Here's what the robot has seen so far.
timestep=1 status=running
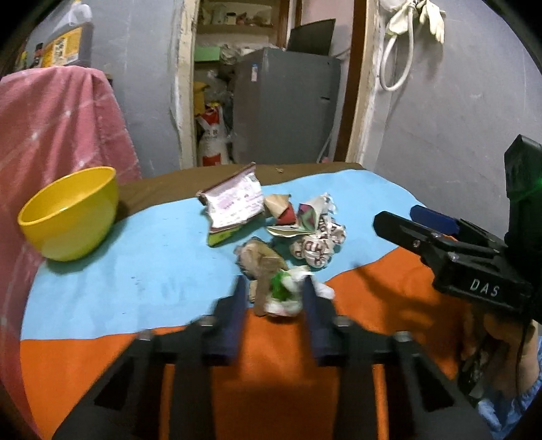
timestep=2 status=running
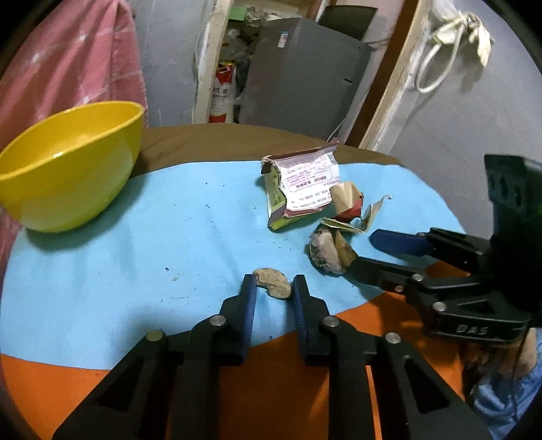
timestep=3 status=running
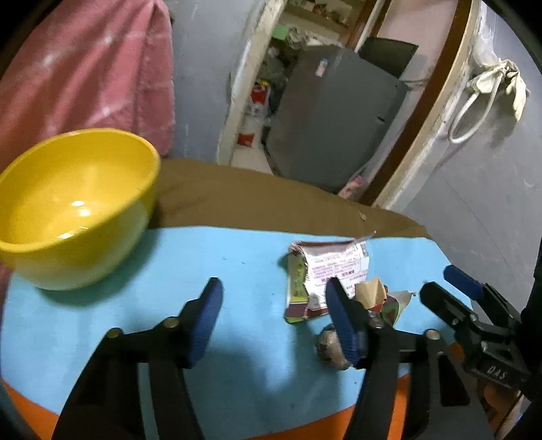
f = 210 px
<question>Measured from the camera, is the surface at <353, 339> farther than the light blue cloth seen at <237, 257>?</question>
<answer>Nope.</answer>
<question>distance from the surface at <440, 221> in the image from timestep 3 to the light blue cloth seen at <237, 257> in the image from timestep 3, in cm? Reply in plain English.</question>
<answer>The surface at <440, 221> in the image from timestep 3 and the light blue cloth seen at <237, 257> in the image from timestep 3 are 88.4 cm apart.</answer>
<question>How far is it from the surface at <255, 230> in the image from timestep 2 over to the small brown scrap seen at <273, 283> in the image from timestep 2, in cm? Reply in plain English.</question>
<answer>As the crow flies, the surface at <255, 230> in the image from timestep 2 to the small brown scrap seen at <273, 283> in the image from timestep 2 is 4.2 cm.</answer>
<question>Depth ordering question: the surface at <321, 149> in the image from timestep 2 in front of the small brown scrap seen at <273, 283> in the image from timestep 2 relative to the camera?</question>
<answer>Nope.</answer>
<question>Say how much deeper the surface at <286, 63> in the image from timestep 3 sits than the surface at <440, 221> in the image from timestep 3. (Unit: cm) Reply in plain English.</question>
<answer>The surface at <286, 63> in the image from timestep 3 is farther from the camera than the surface at <440, 221> in the image from timestep 3 by 41.6 cm.</answer>
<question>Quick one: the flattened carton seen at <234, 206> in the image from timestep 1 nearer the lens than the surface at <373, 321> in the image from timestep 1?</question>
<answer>Nope.</answer>
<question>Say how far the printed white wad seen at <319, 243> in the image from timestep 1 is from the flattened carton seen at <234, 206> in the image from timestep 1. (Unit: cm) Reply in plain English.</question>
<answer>Measured point to point, the printed white wad seen at <319, 243> in the image from timestep 1 and the flattened carton seen at <234, 206> in the image from timestep 1 are 8.6 cm apart.</answer>
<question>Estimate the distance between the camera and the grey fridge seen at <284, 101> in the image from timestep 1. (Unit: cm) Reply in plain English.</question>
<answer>The estimated depth of the grey fridge seen at <284, 101> in the image from timestep 1 from the camera is 93.7 cm.</answer>
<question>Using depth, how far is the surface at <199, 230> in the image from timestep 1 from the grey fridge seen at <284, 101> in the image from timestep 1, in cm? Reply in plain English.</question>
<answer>The grey fridge seen at <284, 101> in the image from timestep 1 lies at a distance from the surface at <199, 230> in the image from timestep 1 of about 100.2 cm.</answer>
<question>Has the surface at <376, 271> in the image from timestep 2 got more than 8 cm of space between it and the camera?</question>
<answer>Yep.</answer>
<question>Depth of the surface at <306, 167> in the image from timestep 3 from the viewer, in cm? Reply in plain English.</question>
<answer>The depth at the surface at <306, 167> in the image from timestep 3 is 110.2 cm.</answer>
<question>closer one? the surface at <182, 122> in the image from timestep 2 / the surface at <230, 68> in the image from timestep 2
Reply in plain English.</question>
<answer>Between the surface at <182, 122> in the image from timestep 2 and the surface at <230, 68> in the image from timestep 2, the lens is nearest to the surface at <182, 122> in the image from timestep 2.</answer>
